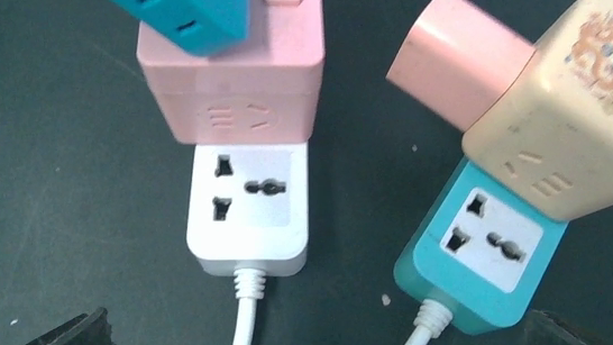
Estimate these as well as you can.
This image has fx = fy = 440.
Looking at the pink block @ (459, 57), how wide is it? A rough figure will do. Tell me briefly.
Around 4 centimetres, I'd say.
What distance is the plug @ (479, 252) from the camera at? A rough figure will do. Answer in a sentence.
It's about 18 centimetres away.
